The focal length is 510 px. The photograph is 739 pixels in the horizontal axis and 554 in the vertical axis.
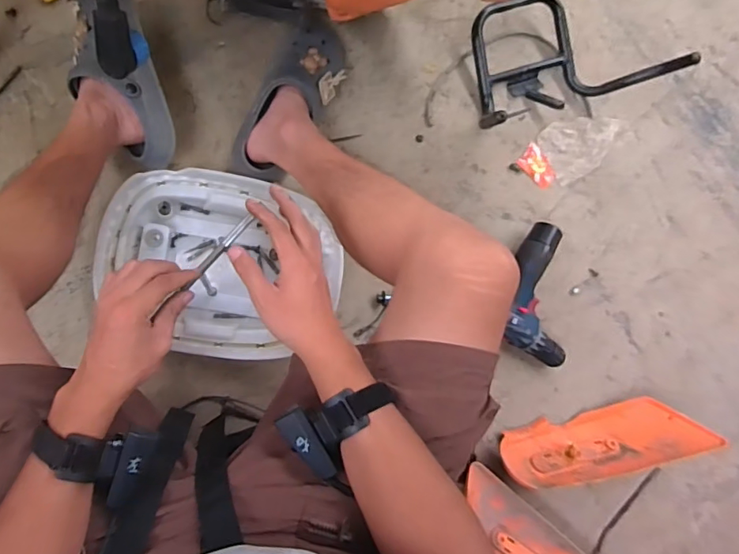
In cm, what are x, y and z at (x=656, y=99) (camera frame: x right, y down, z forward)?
(49.7, -31.6, 100.5)

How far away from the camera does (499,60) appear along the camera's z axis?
3.037ft

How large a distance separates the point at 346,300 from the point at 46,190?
0.468m

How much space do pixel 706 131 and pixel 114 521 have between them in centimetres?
113.6

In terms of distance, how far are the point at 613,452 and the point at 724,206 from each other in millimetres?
494

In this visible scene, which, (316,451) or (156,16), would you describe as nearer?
(316,451)

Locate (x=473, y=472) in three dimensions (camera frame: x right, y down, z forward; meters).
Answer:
(0.147, 0.293, 0.797)

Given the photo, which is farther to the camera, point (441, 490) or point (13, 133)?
point (13, 133)

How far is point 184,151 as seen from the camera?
0.758 m

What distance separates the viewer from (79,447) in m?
0.377

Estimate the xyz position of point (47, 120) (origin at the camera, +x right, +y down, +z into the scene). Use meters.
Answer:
(-0.491, -0.239, 0.699)

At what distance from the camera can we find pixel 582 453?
87.6 cm

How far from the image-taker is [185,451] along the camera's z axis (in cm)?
51.5

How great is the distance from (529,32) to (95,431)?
93.2cm

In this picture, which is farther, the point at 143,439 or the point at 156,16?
the point at 156,16

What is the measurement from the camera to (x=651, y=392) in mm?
966

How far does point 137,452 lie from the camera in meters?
0.421

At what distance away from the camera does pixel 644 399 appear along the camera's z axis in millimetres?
934

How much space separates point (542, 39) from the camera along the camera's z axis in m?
0.947

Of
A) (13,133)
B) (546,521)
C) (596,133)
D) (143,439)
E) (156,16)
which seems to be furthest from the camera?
(596,133)

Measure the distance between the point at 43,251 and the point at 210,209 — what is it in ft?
0.920

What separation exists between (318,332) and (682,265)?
794 mm

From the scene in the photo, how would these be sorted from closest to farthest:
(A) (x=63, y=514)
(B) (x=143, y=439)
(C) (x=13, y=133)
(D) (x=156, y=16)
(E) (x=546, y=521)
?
1. (A) (x=63, y=514)
2. (B) (x=143, y=439)
3. (C) (x=13, y=133)
4. (D) (x=156, y=16)
5. (E) (x=546, y=521)
